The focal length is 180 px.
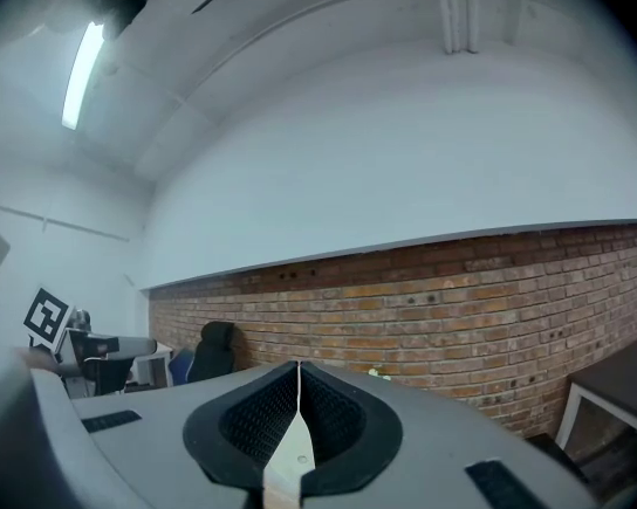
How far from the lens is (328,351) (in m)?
0.77

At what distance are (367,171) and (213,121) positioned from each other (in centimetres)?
186.0

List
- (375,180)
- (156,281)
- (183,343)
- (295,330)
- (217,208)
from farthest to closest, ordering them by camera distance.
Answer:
1. (156,281)
2. (183,343)
3. (217,208)
4. (295,330)
5. (375,180)

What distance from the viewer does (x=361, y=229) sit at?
708 mm

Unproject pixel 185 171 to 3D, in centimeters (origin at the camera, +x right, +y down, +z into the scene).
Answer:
(-147.1, -98.6, 163.1)

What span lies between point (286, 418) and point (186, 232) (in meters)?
1.66

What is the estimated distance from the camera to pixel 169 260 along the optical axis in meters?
1.35

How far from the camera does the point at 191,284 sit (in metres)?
1.34

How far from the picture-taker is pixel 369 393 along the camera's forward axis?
0.06 m

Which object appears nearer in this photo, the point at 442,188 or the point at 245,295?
the point at 442,188

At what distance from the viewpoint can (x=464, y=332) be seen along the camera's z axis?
0.57 meters

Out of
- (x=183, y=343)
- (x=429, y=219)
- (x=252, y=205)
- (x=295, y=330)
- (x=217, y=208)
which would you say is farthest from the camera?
(x=183, y=343)

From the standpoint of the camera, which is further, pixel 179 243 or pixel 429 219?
pixel 179 243

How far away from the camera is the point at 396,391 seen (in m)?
0.07

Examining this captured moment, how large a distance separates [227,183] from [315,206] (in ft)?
2.57

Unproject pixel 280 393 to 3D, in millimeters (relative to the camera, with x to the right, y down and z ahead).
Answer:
(-20, 75, 77)

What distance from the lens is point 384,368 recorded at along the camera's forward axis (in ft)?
2.16

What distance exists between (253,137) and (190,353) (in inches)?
70.98

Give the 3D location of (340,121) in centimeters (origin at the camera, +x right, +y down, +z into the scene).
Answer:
(13.0, -75.2, 89.2)

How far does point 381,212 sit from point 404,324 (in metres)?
0.47

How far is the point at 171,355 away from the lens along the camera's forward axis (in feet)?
4.25

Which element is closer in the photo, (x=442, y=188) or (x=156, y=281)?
(x=442, y=188)

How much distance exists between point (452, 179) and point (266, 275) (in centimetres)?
103.3
